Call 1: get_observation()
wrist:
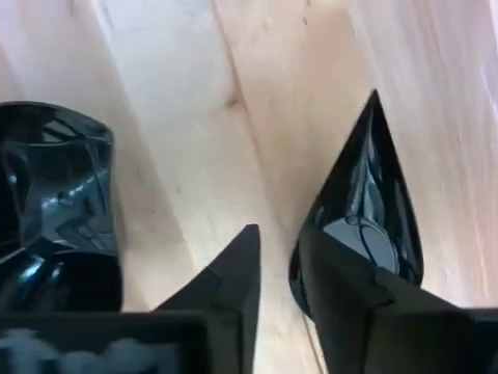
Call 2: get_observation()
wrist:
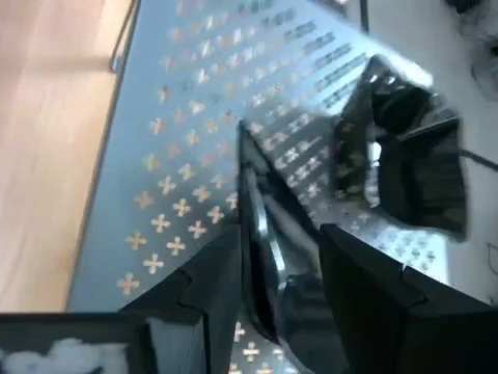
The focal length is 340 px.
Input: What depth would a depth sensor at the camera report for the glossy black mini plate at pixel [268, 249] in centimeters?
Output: ~12.2 cm.
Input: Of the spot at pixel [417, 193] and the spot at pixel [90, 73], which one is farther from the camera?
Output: The spot at pixel [90, 73].
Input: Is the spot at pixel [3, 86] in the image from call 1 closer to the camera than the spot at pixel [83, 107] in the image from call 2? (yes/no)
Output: Yes.
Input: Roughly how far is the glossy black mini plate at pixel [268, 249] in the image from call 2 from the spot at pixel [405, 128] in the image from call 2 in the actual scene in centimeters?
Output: ~14.9 cm.
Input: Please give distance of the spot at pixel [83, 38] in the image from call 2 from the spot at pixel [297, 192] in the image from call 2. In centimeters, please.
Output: ~24.7 cm.
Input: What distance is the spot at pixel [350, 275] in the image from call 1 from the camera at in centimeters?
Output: ~7.1 cm.
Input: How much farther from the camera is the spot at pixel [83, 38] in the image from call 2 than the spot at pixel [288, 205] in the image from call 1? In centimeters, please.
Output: 15.3 cm.
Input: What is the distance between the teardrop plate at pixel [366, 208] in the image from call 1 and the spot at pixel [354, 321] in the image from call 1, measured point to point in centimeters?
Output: ~6.8 cm.
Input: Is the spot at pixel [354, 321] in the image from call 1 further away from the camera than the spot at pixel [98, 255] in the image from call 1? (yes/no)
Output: No.
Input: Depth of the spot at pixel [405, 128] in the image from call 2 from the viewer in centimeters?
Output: ~21.8 cm.
